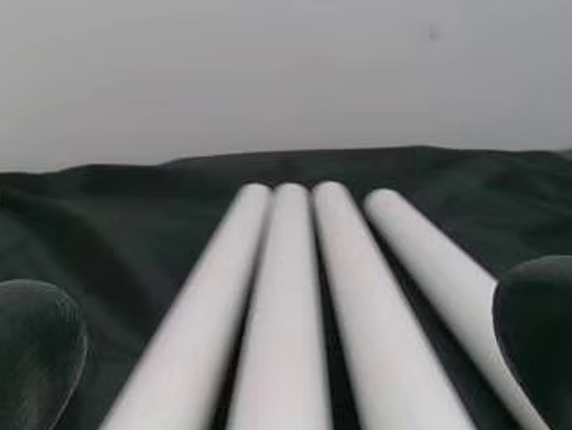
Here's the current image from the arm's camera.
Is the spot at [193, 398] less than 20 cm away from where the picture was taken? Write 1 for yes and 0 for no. 0
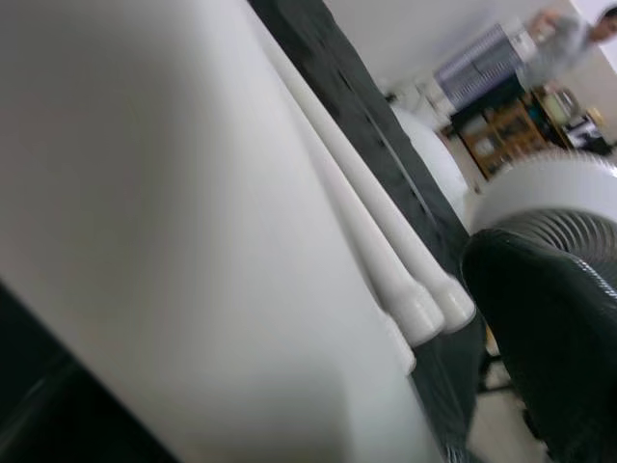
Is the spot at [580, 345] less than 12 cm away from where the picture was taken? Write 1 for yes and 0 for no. 1
